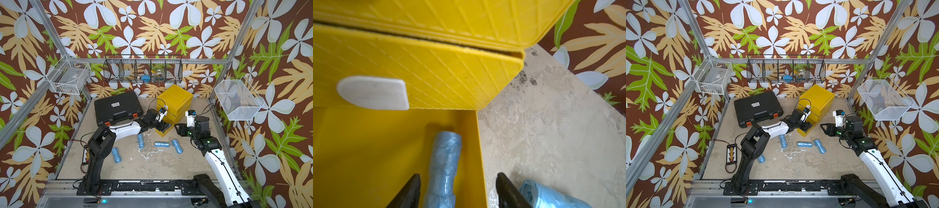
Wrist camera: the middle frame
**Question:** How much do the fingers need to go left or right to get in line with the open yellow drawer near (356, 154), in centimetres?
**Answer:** Left: 12.5 centimetres

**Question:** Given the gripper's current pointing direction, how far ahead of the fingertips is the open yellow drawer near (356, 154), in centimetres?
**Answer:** 5.3 centimetres

